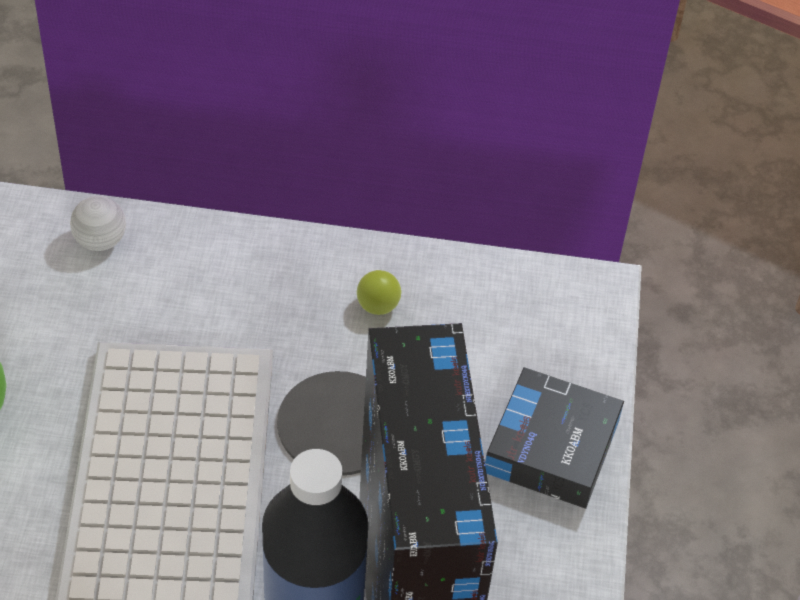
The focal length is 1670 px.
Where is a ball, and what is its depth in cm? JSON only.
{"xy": [98, 223], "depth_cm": 128.1}
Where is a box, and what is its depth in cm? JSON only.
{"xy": [553, 437], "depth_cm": 118.9}
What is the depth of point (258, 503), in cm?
116.1
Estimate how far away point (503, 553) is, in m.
1.160
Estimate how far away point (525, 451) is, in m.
1.181
